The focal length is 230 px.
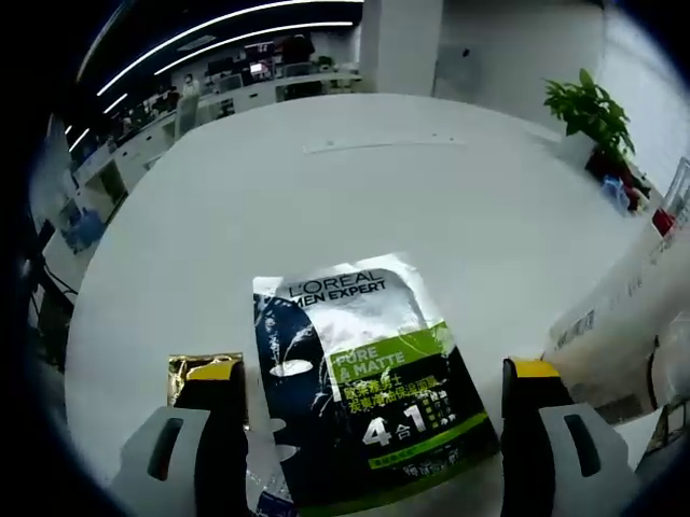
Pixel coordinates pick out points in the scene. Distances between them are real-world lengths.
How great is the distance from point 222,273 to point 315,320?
0.09 m

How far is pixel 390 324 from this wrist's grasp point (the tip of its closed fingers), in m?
0.03

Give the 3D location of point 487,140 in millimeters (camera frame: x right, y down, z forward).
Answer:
(271, -281, 406)

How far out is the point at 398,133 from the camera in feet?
1.20

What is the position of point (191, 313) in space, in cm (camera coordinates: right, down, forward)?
(-13.6, 3.8, 13.5)

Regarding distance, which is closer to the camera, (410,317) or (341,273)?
(410,317)

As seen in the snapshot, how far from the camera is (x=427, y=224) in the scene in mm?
202

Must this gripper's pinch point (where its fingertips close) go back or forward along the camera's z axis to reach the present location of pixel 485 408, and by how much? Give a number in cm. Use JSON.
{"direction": "back", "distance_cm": 2.2}

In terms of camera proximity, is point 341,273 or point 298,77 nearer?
point 341,273

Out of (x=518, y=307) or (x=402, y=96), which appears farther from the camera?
(x=402, y=96)

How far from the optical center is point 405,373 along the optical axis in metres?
0.12

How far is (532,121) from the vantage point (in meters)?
1.48

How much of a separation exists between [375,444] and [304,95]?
10.790 ft

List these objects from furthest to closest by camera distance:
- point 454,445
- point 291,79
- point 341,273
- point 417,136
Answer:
1. point 291,79
2. point 417,136
3. point 341,273
4. point 454,445

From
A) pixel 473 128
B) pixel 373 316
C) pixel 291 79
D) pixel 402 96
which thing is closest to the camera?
pixel 373 316

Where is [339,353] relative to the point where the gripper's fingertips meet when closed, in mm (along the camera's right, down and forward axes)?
(-14, 1, 1)

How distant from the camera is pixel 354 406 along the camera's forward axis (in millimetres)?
106

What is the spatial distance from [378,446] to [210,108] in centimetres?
417.8

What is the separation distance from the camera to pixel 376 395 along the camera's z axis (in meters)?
0.11

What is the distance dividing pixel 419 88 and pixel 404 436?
2940mm

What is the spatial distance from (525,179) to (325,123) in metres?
0.40

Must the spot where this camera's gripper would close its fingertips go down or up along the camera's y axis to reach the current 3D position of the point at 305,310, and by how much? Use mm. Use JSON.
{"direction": "up", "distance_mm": 21}

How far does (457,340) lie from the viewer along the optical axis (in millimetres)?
132

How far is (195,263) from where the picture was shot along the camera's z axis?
0.17 m

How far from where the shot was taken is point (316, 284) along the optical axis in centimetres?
15.7

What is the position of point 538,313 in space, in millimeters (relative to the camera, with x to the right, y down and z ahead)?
(138, 39, 144)

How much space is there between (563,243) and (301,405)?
0.31 m
